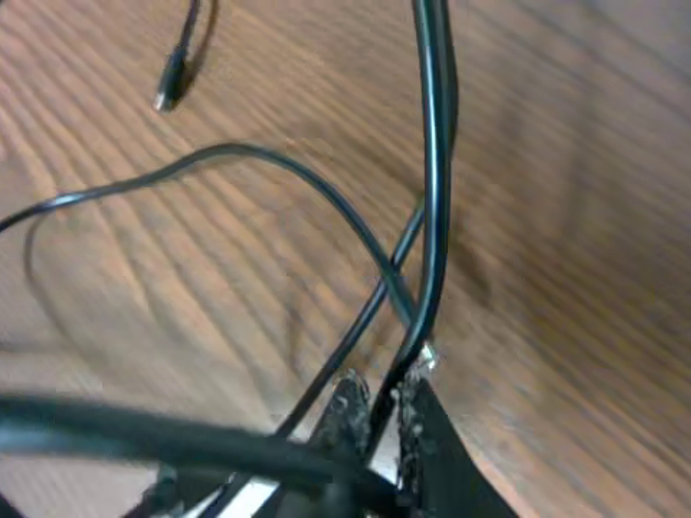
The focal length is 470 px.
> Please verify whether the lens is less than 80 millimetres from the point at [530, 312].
No
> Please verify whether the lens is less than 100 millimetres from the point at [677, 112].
No
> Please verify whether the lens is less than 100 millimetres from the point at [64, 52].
No
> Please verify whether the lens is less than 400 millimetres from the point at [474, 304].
Yes
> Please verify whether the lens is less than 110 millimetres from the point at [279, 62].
No
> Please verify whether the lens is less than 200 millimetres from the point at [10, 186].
No
